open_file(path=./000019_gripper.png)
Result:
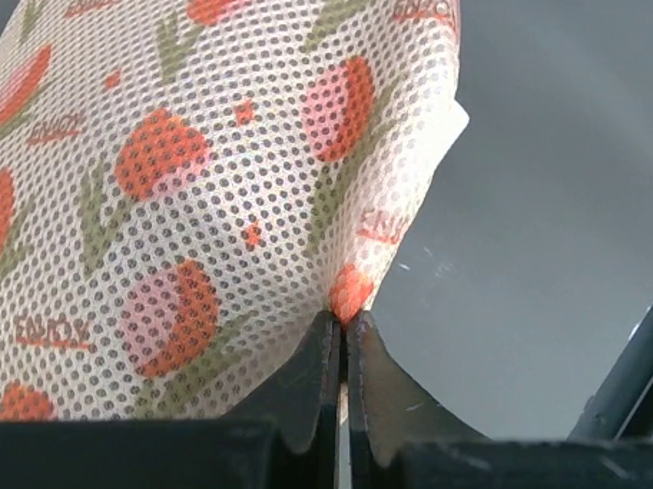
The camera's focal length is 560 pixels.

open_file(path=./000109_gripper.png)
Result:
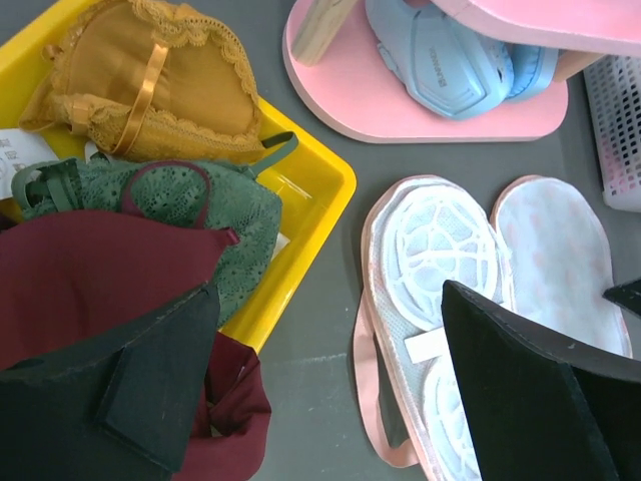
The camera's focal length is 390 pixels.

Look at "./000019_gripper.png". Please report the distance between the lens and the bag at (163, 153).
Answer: 139 millimeters.
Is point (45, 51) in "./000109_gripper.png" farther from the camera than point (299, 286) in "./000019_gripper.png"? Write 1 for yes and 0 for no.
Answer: 1
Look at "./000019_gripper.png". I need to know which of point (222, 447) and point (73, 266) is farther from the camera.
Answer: Point (73, 266).
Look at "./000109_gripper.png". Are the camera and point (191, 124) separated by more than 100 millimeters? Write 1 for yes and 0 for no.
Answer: 1
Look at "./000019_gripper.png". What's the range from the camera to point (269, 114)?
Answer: 146 millimeters.
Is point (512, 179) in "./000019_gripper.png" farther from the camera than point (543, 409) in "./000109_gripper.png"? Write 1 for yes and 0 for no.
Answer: 1
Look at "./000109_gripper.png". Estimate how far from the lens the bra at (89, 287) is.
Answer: 221 millimeters.
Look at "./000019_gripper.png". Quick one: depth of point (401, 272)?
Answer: 261 millimeters.
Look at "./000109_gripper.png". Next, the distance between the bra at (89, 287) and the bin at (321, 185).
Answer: 197 millimeters.
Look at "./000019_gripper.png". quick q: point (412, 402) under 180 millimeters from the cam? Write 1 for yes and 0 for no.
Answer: 1
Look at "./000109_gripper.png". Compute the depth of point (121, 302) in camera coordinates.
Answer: 227 millimeters.
